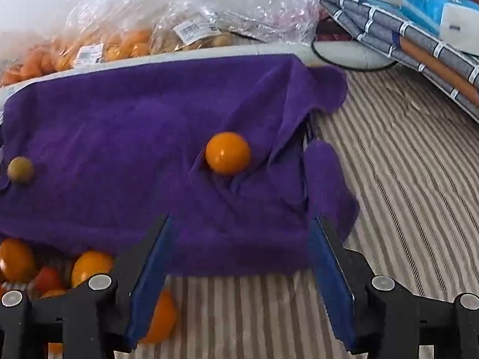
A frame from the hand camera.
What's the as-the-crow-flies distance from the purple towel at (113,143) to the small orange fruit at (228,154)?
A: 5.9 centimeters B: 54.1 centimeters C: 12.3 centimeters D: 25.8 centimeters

C

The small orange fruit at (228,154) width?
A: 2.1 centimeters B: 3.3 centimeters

B

